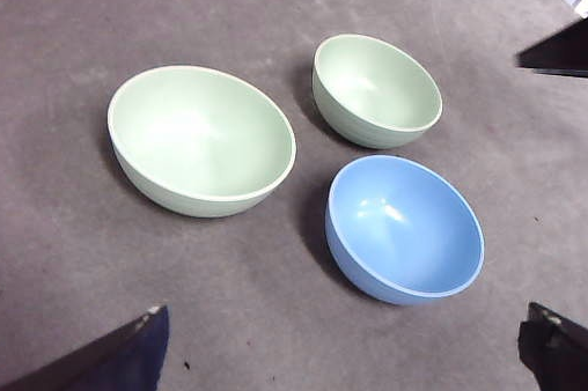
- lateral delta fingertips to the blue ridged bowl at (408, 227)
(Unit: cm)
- Close to 5.5 cm right.
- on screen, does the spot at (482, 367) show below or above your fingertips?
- The spot at (482, 367) appears below the fingertips in the frame.
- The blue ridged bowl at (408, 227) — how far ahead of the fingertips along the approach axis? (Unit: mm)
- About 330 mm along the axis.
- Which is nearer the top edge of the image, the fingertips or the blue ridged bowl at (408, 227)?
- The blue ridged bowl at (408, 227) is closer to the top edge than the fingertips.
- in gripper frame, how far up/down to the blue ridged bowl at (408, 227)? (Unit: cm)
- It's 10.4 cm down in the gripper's frame.
